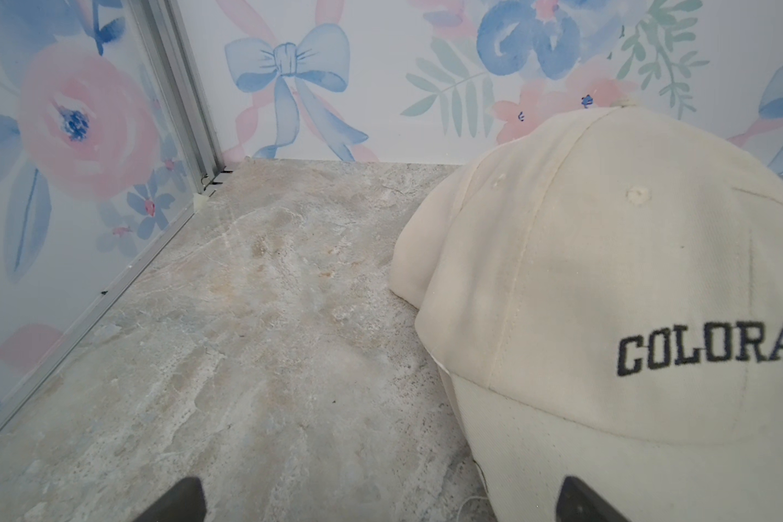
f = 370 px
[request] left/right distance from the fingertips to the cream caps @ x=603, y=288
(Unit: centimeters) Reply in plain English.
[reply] To be in line with the cream caps @ x=603, y=288, the fingertips should slide 8.8cm right.
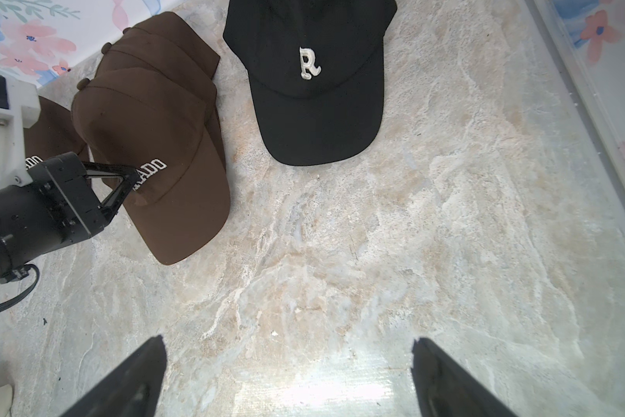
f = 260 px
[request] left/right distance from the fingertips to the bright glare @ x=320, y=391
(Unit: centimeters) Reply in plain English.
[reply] To be in line with the bright glare @ x=320, y=391, the fingertips should slide 3.2cm right.
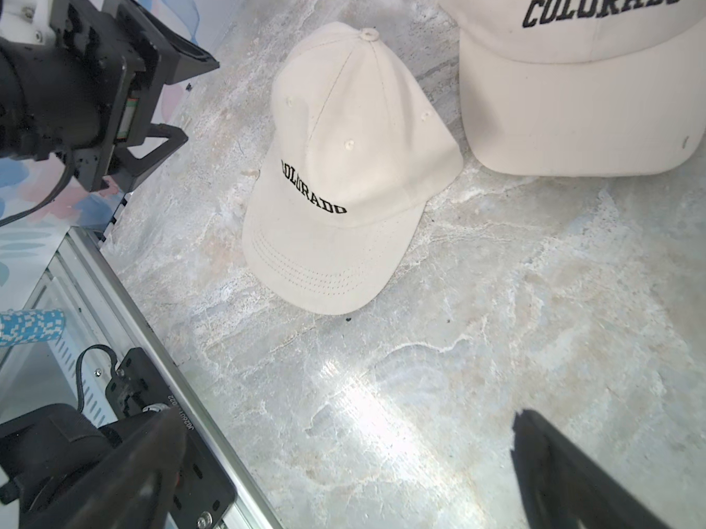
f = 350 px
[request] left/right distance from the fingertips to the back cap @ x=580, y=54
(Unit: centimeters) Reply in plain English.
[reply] To be in line with the back cap @ x=580, y=54, the fingertips should slide 15.6cm right.
